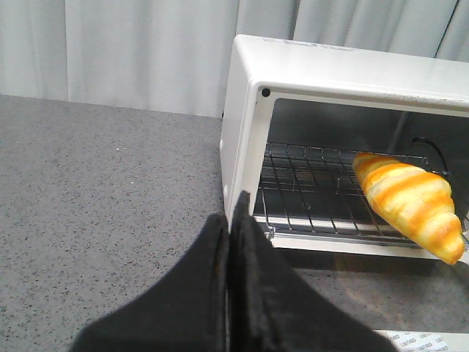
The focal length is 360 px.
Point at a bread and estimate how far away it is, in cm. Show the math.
Location: (411, 197)
Endpoints: (394, 227), (430, 172)
Span in pixels = sqrt((430 - 394)^2 + (227 - 172)^2) = 66 px
Real span ≈ 6.8 cm
Distance from the camera = focal length * real span / span in pixels = 360 * 6.8 / 66 = 37.1 cm
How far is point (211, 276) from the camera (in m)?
0.078
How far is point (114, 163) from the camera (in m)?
0.541
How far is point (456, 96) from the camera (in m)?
0.338
